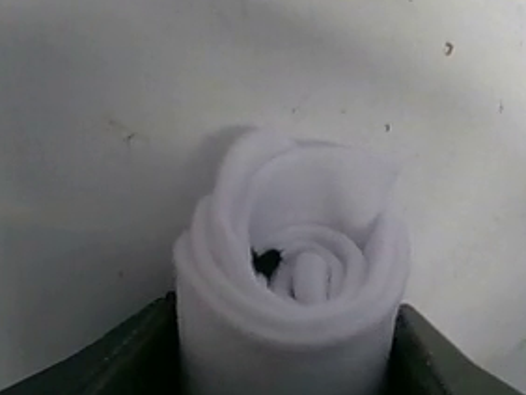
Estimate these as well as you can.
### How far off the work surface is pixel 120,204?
0.0 inches

